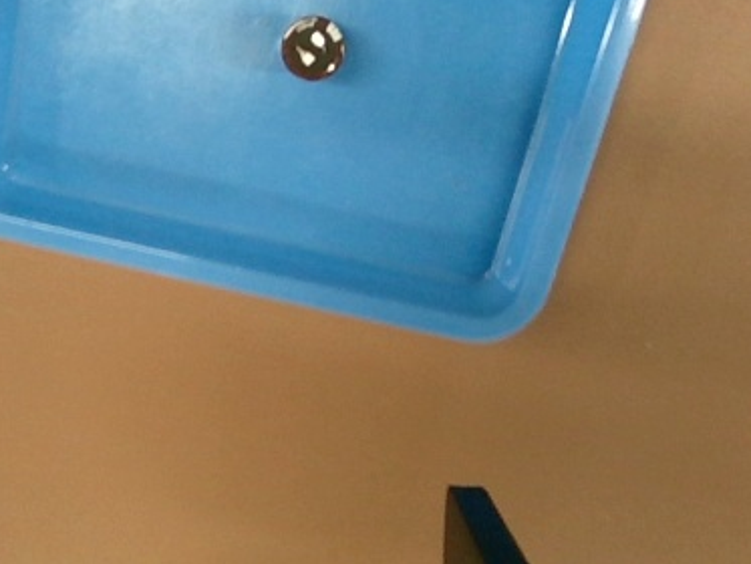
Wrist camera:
| tool-frame move to the silvery disc (cm; use signs: + is right and up and forward) | [3.3, 13.2, 22.0] |
